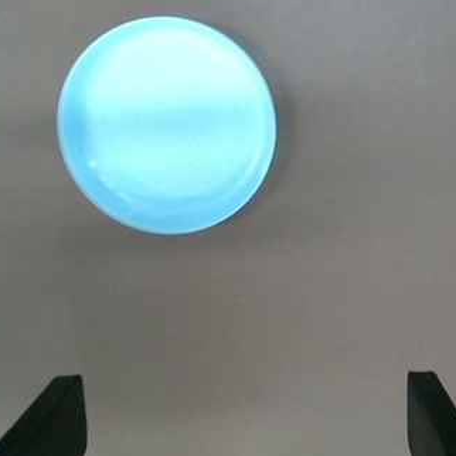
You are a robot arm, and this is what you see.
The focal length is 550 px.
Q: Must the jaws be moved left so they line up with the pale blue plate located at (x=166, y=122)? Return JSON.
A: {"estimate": true}
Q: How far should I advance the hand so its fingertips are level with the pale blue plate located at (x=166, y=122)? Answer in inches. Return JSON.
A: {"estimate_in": 13.1}
